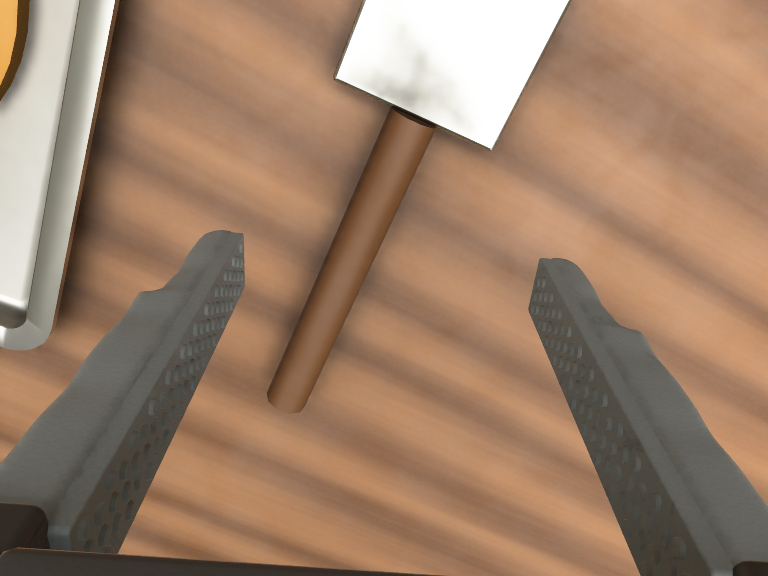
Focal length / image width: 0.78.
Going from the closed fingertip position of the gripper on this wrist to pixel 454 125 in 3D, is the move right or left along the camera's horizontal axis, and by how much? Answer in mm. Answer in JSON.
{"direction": "right", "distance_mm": 26}

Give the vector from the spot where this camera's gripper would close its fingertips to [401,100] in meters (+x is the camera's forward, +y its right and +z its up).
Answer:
(0.064, 0.005, 0.068)

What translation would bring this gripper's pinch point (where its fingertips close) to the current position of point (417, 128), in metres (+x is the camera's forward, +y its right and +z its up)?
(0.062, 0.011, 0.057)

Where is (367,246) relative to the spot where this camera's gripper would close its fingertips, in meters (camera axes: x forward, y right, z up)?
(0.084, -0.009, 0.013)

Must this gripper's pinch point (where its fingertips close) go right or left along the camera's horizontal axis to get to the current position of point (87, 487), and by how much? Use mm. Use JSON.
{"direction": "left", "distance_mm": 41}

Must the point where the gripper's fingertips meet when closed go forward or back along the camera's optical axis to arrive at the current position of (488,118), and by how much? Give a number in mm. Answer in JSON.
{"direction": "forward", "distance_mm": 67}

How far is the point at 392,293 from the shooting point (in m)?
0.284

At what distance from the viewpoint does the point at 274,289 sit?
284mm

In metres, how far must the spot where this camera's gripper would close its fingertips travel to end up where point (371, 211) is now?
0.081

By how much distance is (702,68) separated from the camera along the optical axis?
0.238 metres

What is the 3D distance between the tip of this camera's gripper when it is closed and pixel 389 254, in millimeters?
107

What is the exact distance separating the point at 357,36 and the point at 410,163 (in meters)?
0.051

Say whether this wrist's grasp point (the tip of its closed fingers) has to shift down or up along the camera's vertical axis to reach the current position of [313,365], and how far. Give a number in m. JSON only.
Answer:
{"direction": "down", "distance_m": 0.040}

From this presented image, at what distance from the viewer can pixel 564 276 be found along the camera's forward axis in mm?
154

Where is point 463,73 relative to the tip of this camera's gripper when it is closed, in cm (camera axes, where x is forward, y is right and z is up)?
(6.0, 2.9, 7.7)

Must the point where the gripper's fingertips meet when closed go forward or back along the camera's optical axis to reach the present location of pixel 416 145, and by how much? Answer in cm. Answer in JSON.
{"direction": "forward", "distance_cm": 6.6}

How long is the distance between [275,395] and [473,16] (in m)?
0.186

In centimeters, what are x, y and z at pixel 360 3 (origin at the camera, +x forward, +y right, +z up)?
(22.8, -0.9, 10.8)

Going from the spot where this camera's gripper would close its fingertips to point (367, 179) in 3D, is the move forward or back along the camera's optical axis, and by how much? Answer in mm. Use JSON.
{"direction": "forward", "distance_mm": 74}
